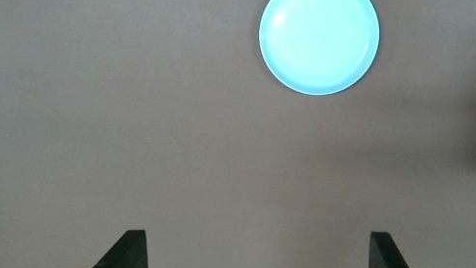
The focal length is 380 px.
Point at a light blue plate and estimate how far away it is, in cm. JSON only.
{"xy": [319, 31], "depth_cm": 60.0}
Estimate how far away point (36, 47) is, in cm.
63.6
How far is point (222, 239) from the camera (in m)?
0.68
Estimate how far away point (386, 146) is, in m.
0.63
